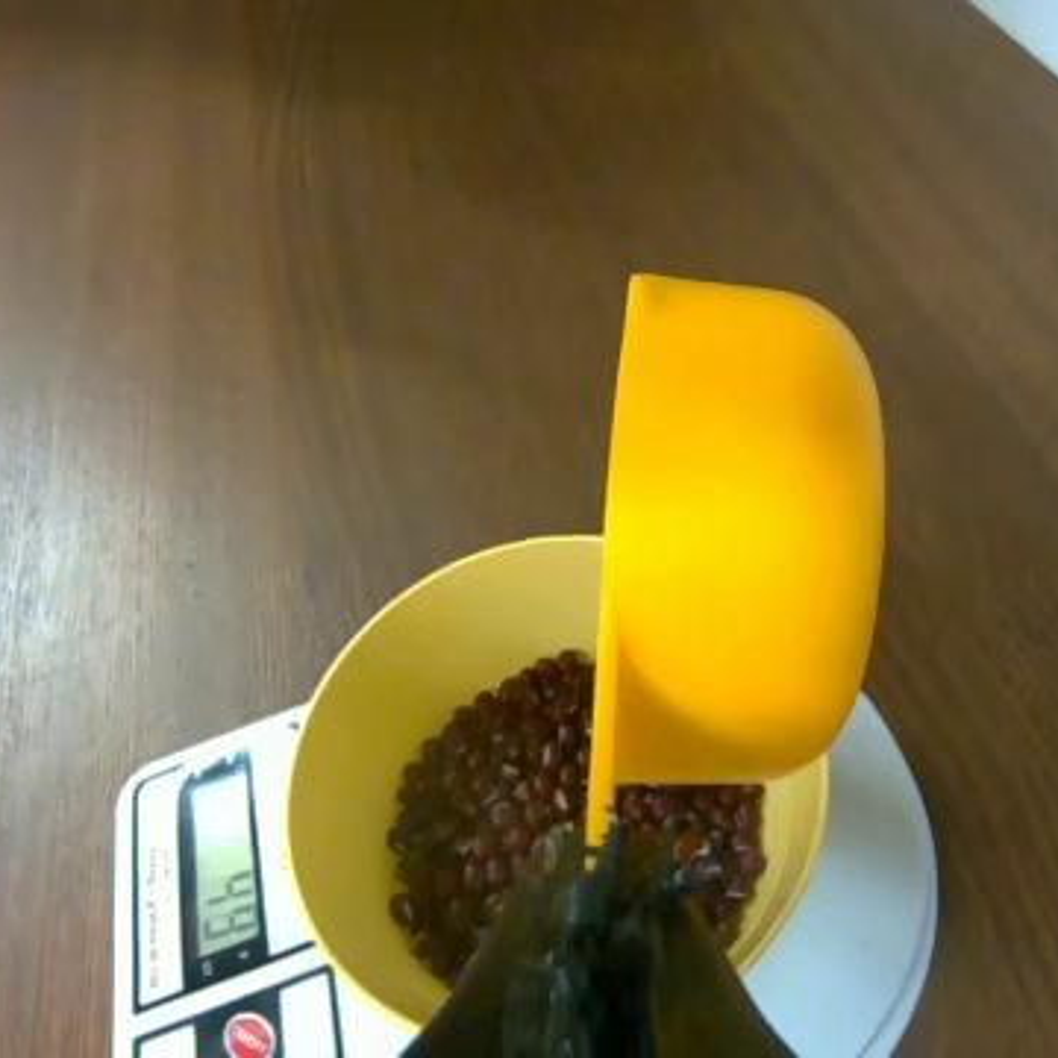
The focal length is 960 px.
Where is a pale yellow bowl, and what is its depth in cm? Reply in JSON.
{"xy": [498, 612], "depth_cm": 25.3}
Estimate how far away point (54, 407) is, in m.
0.42
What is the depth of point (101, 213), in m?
0.51
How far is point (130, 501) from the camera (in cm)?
38.0
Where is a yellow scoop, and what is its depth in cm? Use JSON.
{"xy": [742, 574], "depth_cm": 9.4}
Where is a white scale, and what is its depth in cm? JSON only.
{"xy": [230, 988], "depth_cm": 24.8}
